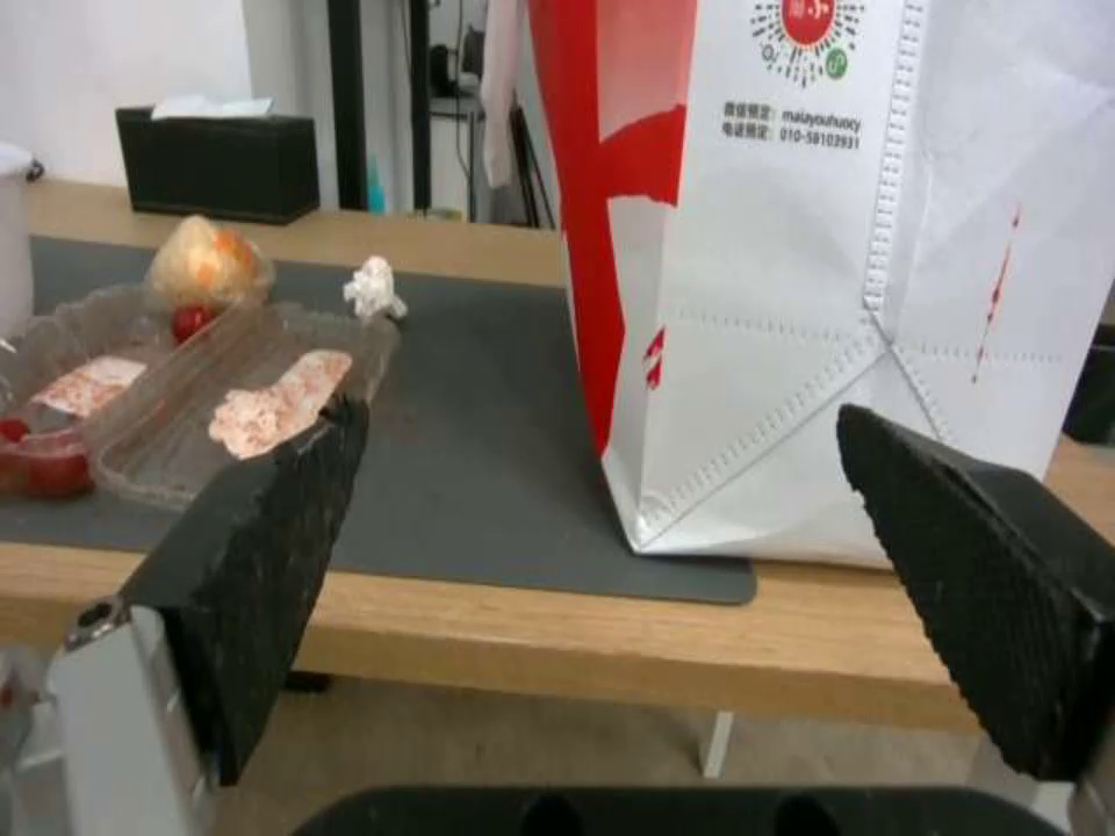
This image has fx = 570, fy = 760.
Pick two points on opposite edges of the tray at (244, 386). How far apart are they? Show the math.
True size ~ 19.1 cm
Edge pixels: (94, 473), (356, 322)
Apparent size = sqrt((356 - 94)**2 + (473 - 322)**2) = 302 px
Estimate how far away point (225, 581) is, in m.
0.077
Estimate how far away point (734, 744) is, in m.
1.116
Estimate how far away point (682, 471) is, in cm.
27.1
